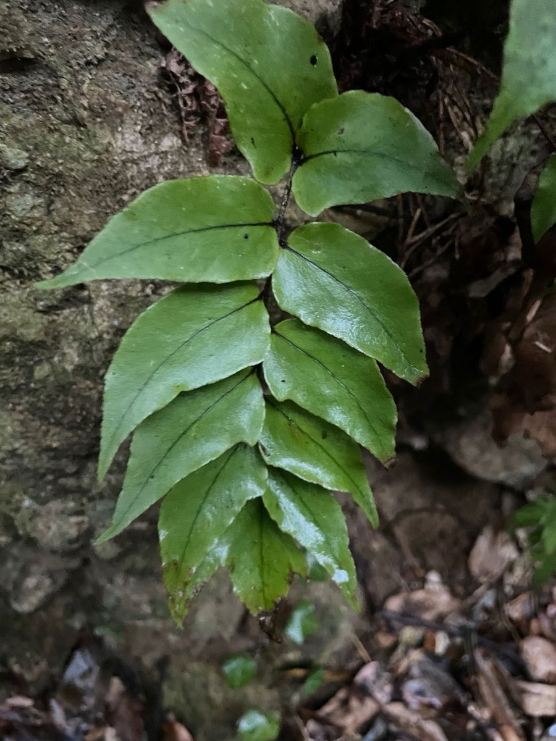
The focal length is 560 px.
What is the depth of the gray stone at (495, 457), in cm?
38.7
